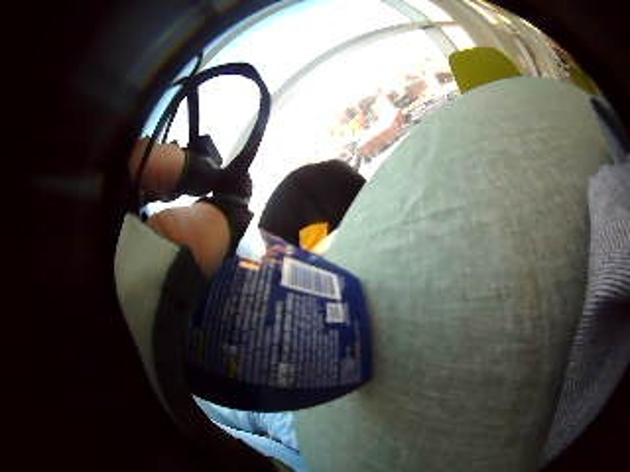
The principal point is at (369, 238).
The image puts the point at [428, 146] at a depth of 15.3 cm.
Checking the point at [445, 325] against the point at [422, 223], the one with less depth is the point at [445, 325].
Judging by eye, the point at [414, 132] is 19.9 cm from the camera.
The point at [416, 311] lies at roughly 8.7 cm from the camera.
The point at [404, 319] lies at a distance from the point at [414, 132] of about 23.7 cm.
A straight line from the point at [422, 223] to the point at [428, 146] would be 10.2 cm long.
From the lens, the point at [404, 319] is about 9.0 cm away.
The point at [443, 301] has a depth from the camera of 7.6 cm.
